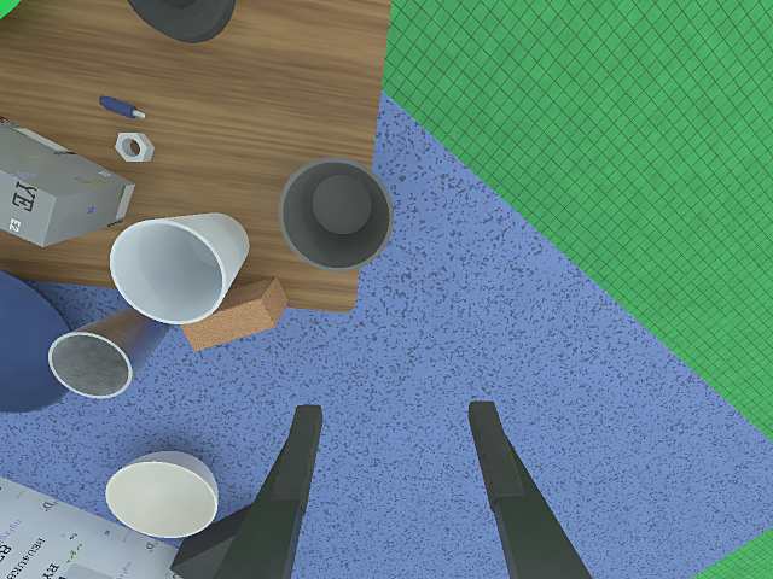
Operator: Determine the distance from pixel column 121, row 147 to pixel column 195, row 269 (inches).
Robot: 5.1 inches.
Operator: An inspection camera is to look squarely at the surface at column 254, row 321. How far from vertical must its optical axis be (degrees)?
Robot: 0°.
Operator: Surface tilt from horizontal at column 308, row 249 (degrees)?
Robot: 81°.
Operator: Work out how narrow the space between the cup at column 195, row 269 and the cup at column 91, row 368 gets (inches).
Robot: 2.2 inches.
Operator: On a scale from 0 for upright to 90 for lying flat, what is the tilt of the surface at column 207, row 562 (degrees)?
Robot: 90°.
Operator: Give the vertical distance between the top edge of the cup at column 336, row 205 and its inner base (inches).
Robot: 2.8 inches.
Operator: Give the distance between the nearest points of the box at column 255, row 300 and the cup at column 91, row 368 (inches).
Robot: 1.7 inches.
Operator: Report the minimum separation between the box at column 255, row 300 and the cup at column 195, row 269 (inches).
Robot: 0.6 inches.
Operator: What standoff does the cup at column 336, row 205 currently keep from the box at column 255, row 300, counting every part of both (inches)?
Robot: 2.4 inches.
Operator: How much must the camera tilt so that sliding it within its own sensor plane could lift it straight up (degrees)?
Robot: 68°.
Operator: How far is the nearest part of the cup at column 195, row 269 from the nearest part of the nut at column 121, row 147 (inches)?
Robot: 2.6 inches.
